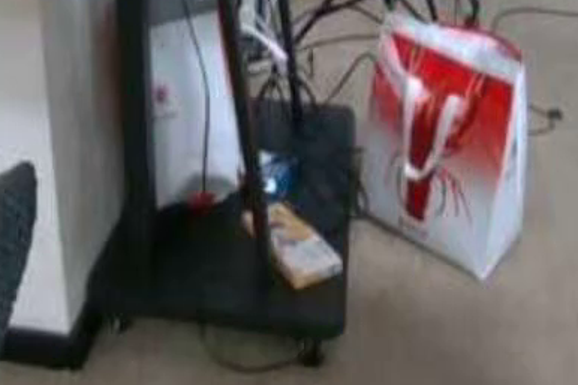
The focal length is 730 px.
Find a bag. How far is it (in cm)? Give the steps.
Position in the image: (445, 140)
Endpoints: (365, 136), (525, 158)
Apparent size = sqrt((525 - 365)^2 + (158 - 136)^2) = 162 px
True size: about 31.5 cm
Depth = focal length * true size / apparent size = 730 * 31.5 / 162 = 141.9 cm
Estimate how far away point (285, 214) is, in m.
1.332
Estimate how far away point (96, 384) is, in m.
1.132
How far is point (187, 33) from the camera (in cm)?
119.6
